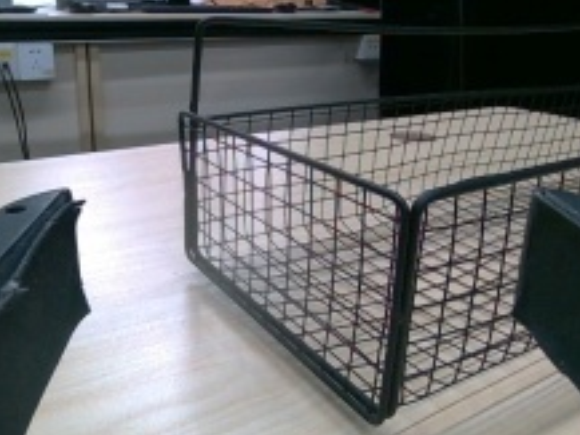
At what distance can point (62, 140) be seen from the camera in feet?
3.235

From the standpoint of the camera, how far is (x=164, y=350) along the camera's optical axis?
0.241 m

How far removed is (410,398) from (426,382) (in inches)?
0.52

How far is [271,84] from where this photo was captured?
1209 mm

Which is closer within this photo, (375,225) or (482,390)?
(482,390)

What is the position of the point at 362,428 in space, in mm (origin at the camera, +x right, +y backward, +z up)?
(24, -205, -72)

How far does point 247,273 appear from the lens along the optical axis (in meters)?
0.304

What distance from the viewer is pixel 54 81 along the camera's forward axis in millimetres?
942

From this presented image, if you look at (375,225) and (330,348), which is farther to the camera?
(375,225)

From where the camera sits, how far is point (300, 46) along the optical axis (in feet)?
3.999

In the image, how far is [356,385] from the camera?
22.2 centimetres

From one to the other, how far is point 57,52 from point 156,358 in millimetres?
837

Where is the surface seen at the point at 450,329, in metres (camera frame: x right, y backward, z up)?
(0.070, -0.265, -0.049)

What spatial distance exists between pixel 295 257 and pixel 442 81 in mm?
1046

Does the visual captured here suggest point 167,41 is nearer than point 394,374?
No

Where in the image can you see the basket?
[396,212]

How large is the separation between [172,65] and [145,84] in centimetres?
6.2

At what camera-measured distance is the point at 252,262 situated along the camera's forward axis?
1.028 feet
